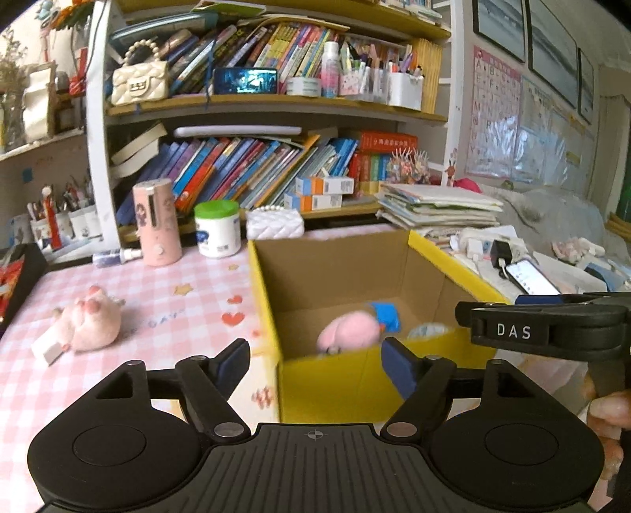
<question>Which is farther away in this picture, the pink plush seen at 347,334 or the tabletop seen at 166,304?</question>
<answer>the tabletop</answer>
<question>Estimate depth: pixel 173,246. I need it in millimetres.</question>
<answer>about 545 mm</answer>
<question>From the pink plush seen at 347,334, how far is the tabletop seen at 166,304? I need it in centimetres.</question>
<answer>about 31.0 cm</answer>
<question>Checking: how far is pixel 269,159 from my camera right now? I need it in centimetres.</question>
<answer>about 70.2 cm</answer>
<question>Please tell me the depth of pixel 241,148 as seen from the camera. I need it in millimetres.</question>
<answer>about 663 mm</answer>
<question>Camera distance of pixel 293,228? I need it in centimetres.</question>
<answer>about 63.6 cm</answer>
